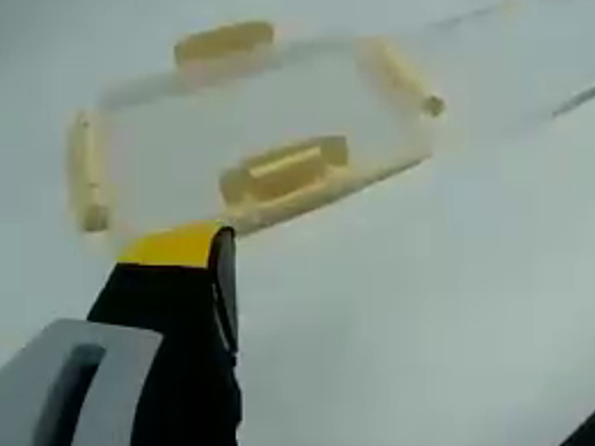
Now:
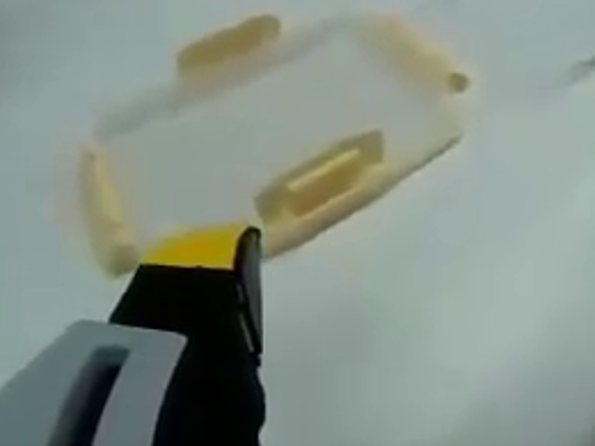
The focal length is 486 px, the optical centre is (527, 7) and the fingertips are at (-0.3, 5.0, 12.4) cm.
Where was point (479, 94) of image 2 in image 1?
[452, 120]
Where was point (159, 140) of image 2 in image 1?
[147, 120]
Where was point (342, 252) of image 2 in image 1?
[303, 245]
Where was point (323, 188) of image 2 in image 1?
[285, 179]
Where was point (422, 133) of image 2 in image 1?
[391, 147]
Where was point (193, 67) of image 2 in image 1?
[189, 60]
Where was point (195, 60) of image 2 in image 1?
[192, 54]
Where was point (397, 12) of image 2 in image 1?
[385, 36]
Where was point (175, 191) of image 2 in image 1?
[154, 166]
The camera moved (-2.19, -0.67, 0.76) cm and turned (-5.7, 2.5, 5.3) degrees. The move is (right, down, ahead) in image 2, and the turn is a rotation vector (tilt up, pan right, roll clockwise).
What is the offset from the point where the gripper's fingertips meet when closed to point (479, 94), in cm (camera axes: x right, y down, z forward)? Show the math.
Match in image 1: (452, 120)
Lens distortion: small
Corrected for the turn = (452, 120) rotated by (5.7, -2.5, -5.3) degrees = (440, 78)
Shift in x = 440 − 479 = -39 px
Pixels from centre = 440 − 527 = -87 px
Depth = (focal length × move right − pixels from centre × move ahead) / shift = (486 × (-2.19) − (-87) × 0.76) / (-39) = (-1064.34 − (-66.12)) / (-39) = -998.22 / (-39) = 25.6 cm
Right of the camera = (x − centre x) × depth / focal length = (479 − 527) × 25.6 / 486 = -2.5 cm
Down from the camera = (y − centre y) × depth / focal length = (94 − 7) × 25.6 / 486 = 4.6 cm
Offset = (right, down, depth) − fingertips = (-2.5, 4.6, 25.6) − (-0.3, 5.0, 12.4) = (-2.2, -0.4, 13.2) cm
Would closing now pinch that exact spot? no
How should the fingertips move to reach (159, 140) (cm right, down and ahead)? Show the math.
Match in image 1: (147, 120)
Lens distortion: too large to triangulate
Estimated depth ≈ 18.6 cm
Right of the camera ≈ -18.6 cm
Down from the camera ≈ 6.7 cm
Offset = (right, down, depth) − fingertips = (-18.6, 6.7, 18.6) − (-0.3, 5.0, 12.4) = (-18.3, 1.7, 6.2) cm
Would closing now pinch that exact spot? no
